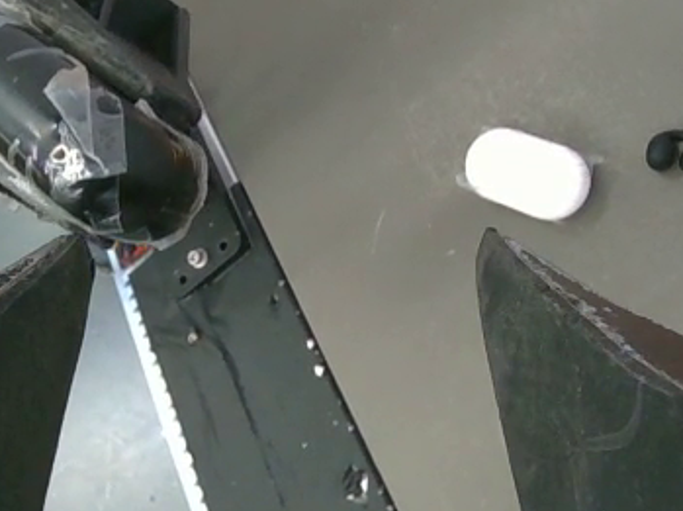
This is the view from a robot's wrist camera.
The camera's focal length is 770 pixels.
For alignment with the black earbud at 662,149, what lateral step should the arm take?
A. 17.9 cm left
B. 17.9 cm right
B. 17.9 cm right
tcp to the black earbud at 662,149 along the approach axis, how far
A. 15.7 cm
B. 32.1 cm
A. 15.7 cm
